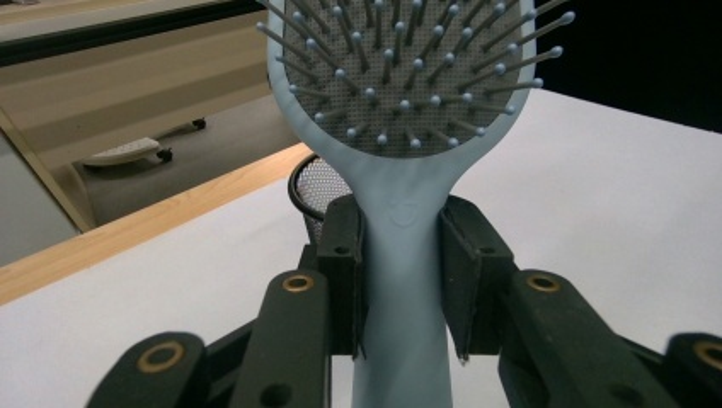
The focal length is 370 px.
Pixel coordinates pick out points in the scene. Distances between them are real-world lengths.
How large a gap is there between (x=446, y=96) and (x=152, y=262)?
331mm

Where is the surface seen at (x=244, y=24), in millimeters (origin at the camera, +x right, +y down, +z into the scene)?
(-409, -627, 1281)

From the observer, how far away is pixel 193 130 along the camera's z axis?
2.029 meters

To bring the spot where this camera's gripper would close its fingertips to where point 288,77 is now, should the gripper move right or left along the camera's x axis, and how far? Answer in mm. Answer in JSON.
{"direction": "left", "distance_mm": 27}

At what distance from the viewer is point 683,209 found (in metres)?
0.318

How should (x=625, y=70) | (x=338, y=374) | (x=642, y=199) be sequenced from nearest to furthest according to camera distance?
1. (x=338, y=374)
2. (x=642, y=199)
3. (x=625, y=70)

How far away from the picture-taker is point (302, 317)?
2.38 inches

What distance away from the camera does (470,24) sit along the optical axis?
8.1cm

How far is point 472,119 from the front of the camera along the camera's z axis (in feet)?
0.274

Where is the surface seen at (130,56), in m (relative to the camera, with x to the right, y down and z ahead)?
(-0.714, -0.455, 1.131)

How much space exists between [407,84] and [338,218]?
0.035m

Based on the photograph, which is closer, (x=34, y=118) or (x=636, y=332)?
(x=636, y=332)

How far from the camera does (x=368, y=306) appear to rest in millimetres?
92

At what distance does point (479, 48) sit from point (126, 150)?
6.276 ft

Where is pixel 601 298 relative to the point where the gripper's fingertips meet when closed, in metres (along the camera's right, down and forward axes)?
(0.159, 0.059, 0.143)

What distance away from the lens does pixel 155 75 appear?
120.1cm

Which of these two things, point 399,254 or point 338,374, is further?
point 338,374

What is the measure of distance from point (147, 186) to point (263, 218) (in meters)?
1.516

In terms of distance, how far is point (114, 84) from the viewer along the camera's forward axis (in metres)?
1.142

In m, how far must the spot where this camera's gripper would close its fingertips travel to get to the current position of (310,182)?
0.140

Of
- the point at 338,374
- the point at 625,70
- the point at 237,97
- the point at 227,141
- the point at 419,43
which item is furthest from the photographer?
the point at 227,141

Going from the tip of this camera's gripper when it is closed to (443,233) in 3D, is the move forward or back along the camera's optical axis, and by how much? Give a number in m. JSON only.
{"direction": "back", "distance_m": 0.025}

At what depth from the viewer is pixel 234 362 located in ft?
0.218

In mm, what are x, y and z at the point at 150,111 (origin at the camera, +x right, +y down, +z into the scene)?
(-718, -317, 1251)

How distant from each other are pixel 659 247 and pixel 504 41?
29.5cm

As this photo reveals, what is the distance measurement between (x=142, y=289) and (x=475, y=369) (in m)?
0.265

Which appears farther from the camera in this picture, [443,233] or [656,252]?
[656,252]
